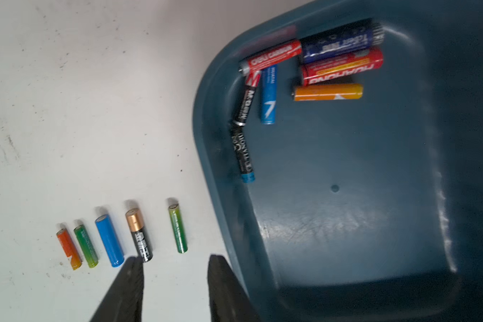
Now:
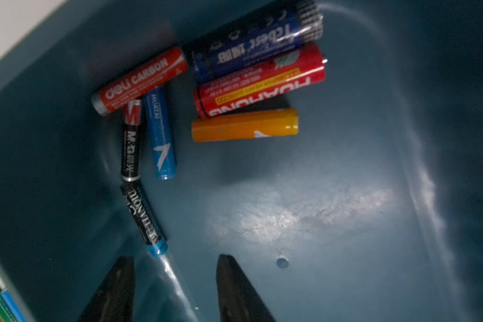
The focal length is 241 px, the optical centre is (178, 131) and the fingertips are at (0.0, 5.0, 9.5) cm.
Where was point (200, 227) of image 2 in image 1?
[283, 160]
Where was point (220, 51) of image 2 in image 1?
[324, 44]
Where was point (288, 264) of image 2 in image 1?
[339, 189]
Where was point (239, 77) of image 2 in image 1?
[332, 61]
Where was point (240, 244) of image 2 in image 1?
[308, 174]
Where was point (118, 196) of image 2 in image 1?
[227, 137]
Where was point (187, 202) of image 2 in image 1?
[275, 143]
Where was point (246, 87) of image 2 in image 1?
[336, 67]
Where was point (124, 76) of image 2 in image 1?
[263, 52]
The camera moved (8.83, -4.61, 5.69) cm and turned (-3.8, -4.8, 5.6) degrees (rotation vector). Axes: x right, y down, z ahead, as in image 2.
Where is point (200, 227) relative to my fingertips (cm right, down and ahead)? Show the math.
Same point in image 1: (283, 160)
Lens distortion: small
Corrected for the turn = (283, 160) rotated by (3.8, 4.8, -5.6) degrees = (309, 133)
Shift in x = 309 - 200 = 109 px
Pixels from centre = 309 - 178 = 131 px
Depth = (focal length · move right - pixels from centre · move ahead) / shift = (241 · 8.83 - 131 · 5.69) / 109 = (2128.03 - 745.39) / 109 = 1382.64 / 109 = 12.7 cm
Right of the camera ≈ 1.2 cm
Down from the camera ≈ 4.8 cm
Offset = (right, down, depth) - fingertips = (1.2, 4.8, 12.7) - (0.0, 5.0, 9.5) = (1.2, -0.2, 3.2) cm
Would closing now pinch that exact spot? no
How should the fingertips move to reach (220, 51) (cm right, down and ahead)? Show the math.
Same point in image 1: (324, 44)
Lens distortion: small
Corrected for the turn = (324, 44) rotated by (3.8, 4.8, -5.6) degrees = (347, 4)
Shift in x = 347 - 220 = 127 px
Pixels from centre = 347 - 178 = 169 px
Depth = (focal length · move right - pixels from centre · move ahead) / shift = (241 · 8.83 - 169 · 5.69) / 127 = (2128.03 - 961.61) / 127 = 1166.42 / 127 = 9.2 cm
Right of the camera ≈ 1.6 cm
Down from the camera ≈ -2.9 cm
Offset = (right, down, depth) - fingertips = (1.6, -2.9, 9.2) - (0.0, 5.0, 9.5) = (1.6, -7.9, -0.3) cm
Would closing now pinch that exact spot? no
